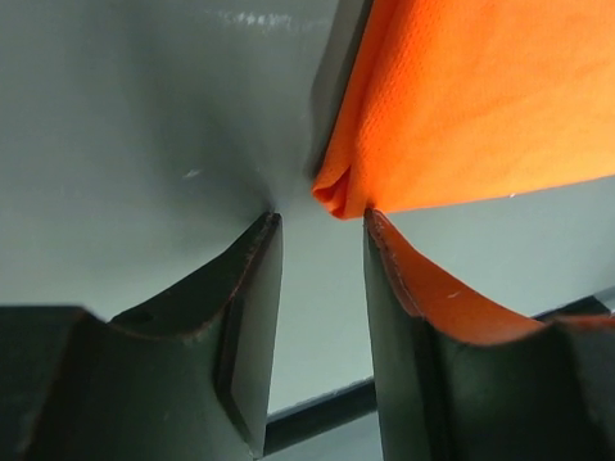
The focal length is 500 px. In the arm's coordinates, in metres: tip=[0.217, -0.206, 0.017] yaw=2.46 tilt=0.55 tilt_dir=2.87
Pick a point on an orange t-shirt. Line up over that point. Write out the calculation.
Orange t-shirt: pixel (343, 190)
Where the gripper would land: (309, 207)
Offset right in the image ≈ 0.007 m
Offset up in the image ≈ 0.009 m
Image right, in the arm's axes = (cos(yaw), sin(yaw)) = (cos(2.46), sin(2.46)) = (-0.777, 0.630)
Image up, in the arm's axes = (-sin(yaw), cos(yaw)) = (-0.630, -0.777)
Move = offset right · image right + offset up · image up = 0.007 · (-0.777, 0.630) + 0.009 · (-0.630, -0.777) = (-0.011, -0.003) m
Goal = tip + move = (0.217, -0.206) + (-0.011, -0.003) = (0.206, -0.209) m
Length of the move = √((-0.011)² + (-0.003)²) = 0.011 m
Lined up already (within 0.02 m)? 0.011 < 0.02, so yes
